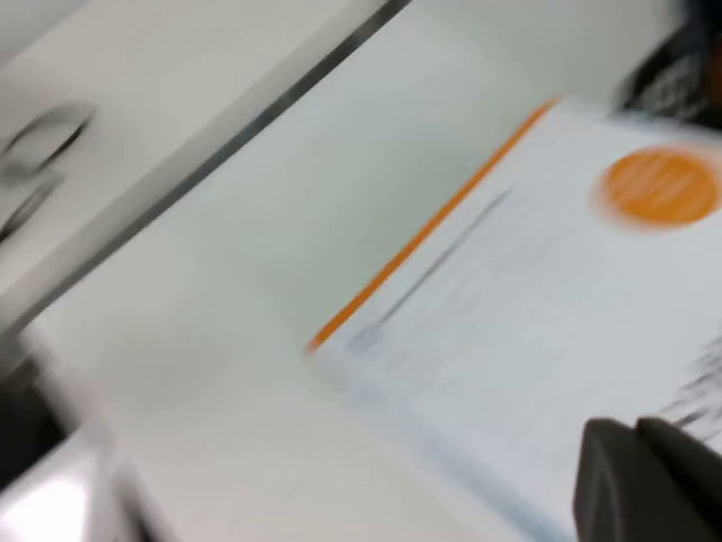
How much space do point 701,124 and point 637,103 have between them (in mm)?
48

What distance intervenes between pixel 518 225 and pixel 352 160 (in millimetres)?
273

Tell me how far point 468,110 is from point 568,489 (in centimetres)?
37.4

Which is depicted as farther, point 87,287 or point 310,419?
point 87,287

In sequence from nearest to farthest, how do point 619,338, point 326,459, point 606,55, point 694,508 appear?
point 694,508, point 619,338, point 326,459, point 606,55

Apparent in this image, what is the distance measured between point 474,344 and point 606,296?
0.05m

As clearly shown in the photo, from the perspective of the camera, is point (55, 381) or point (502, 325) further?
point (55, 381)

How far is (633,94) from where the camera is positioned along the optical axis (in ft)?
1.17

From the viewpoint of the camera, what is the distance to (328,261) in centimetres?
49.4

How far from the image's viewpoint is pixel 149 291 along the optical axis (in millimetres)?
547

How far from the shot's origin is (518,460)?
0.777 ft

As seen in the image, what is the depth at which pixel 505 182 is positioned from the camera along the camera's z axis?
320 mm

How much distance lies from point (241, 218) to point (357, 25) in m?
0.25

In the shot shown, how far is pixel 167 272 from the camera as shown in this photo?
552mm

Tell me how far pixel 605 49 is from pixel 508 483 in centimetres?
40.1

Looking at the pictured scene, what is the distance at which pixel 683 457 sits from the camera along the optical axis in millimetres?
99

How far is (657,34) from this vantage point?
507mm

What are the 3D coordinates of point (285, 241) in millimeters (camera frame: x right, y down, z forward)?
(-56, -34, 524)

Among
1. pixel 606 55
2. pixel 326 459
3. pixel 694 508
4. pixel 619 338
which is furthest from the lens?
pixel 606 55

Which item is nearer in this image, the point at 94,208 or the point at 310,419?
the point at 310,419

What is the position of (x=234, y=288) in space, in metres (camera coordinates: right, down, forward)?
(-0.094, 0.002, 0.513)

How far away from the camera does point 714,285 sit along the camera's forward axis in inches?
9.72

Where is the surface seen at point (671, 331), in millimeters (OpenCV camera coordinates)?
(110, 16, 242)
